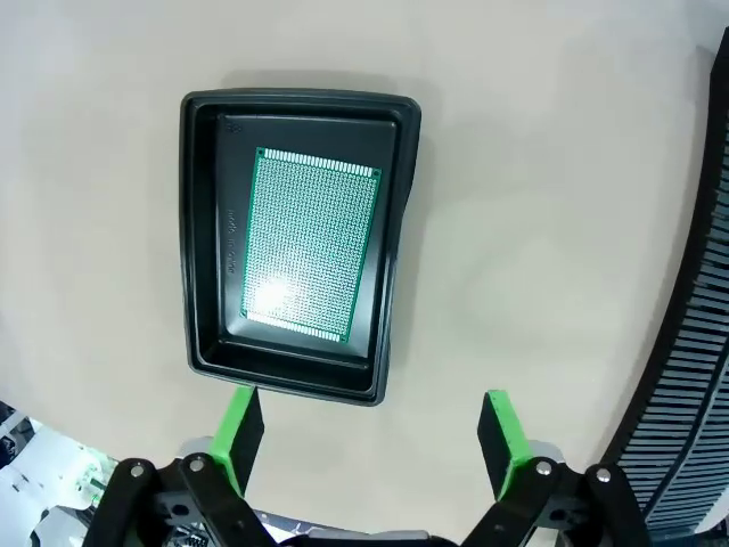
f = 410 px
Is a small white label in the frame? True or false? False.
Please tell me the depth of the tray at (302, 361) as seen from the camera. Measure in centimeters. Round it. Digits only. 28
